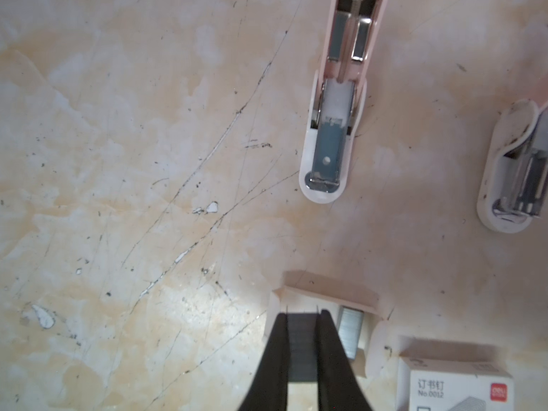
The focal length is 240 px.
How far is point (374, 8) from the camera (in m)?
0.104
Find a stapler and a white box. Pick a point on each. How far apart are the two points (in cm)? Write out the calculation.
Stapler: at (357, 0), depth ≈ 10.0 cm
White box: at (436, 385), depth ≈ 12.4 cm
Gap across the image ≈ 17.6 cm
Depth gap = 12.4 - 10.0 = 2.4 cm
Distance = √(gap across the image² + depth gap²) = √(17.6² + 2.4²) = 17.8 cm
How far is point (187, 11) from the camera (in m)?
0.149
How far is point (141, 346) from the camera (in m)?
0.143
